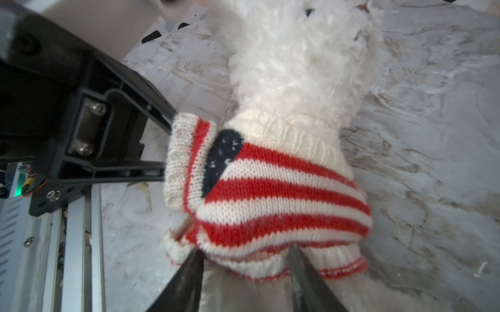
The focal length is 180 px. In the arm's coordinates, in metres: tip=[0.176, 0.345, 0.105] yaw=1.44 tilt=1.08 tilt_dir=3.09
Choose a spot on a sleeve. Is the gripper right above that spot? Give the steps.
Sleeve: pixel (184, 161)
Spot straight below the gripper: (244, 254)
Offset right in the image ≈ -0.025 m
Offset up in the image ≈ 0.035 m
Image right, in the arm's axes = (cos(yaw), sin(yaw)) = (cos(1.44), sin(1.44)) = (0.130, 0.991)
Image up, in the arm's axes = (-sin(yaw), cos(yaw)) = (-0.991, 0.130)
Move = offset right * image right + offset up * image up = -0.025 * (0.130, 0.991) + 0.035 * (-0.991, 0.130) = (-0.038, -0.020) m
Target = tip + move = (0.176, 0.345) + (-0.038, -0.020) = (0.138, 0.325) m
Distance to move = sqrt((-0.038)^2 + (-0.020)^2) = 0.043 m
Lined up (within 0.02 m)? 0.043 >= 0.02, so no
